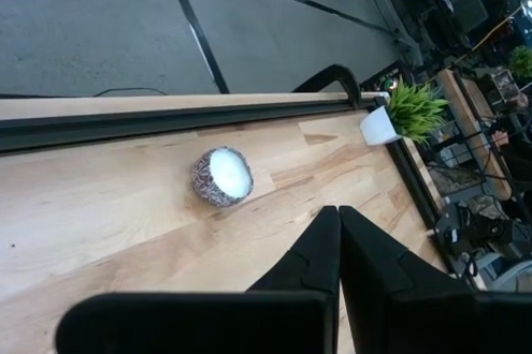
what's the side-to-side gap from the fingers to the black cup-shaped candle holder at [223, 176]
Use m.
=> 0.097 m left
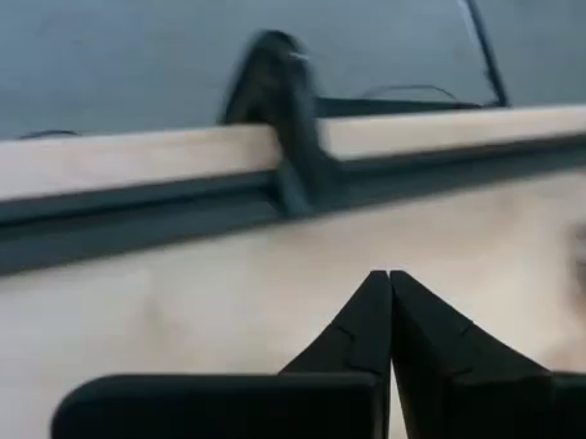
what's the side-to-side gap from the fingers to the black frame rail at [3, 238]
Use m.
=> 0.116 m left
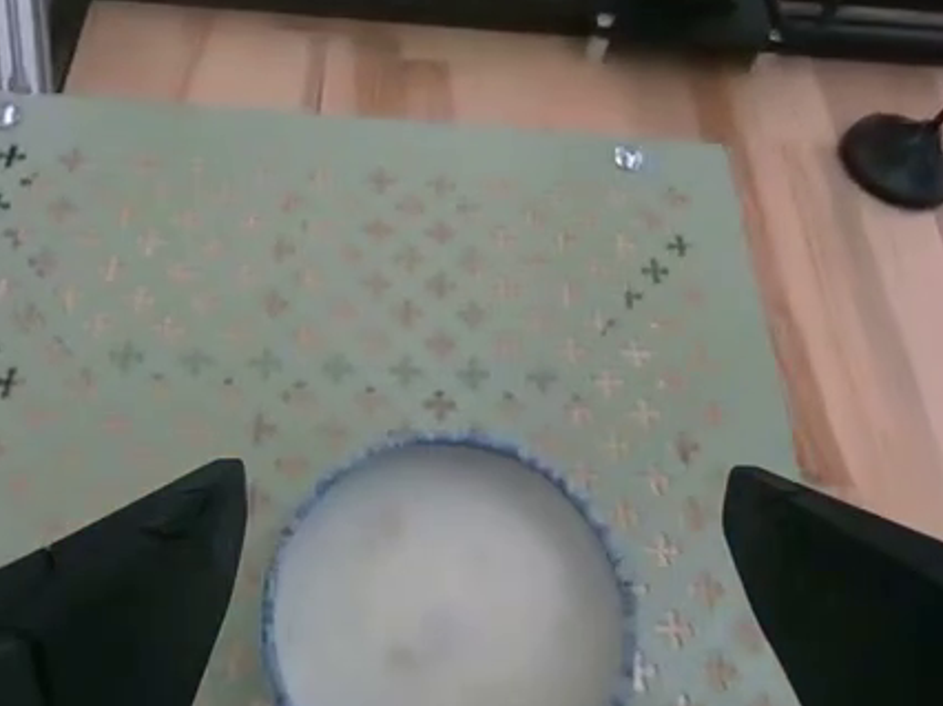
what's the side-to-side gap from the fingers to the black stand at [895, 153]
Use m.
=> 0.267 m right
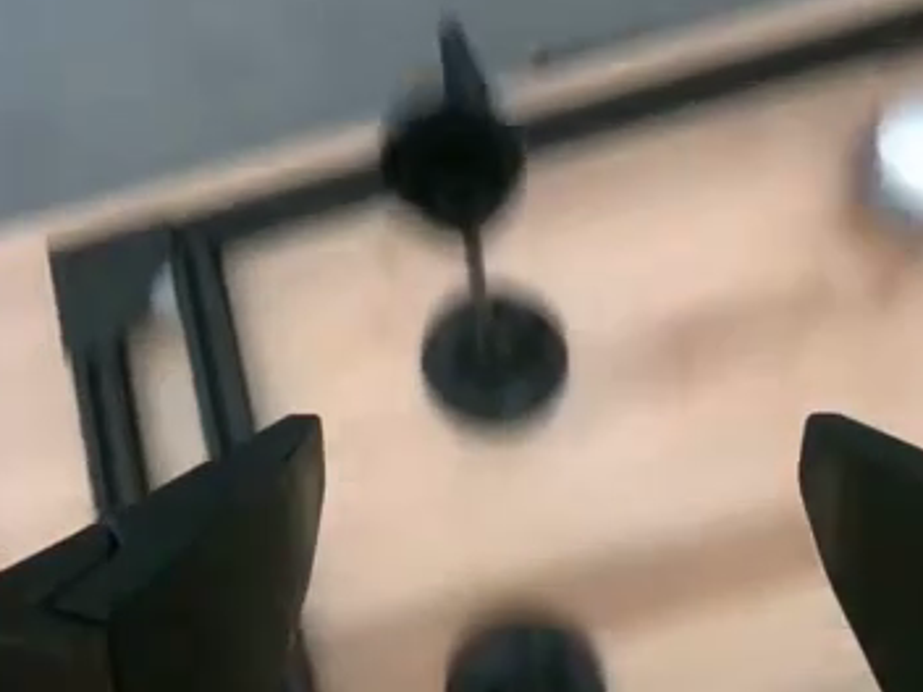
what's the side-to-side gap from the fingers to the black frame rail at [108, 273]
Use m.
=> 0.192 m left
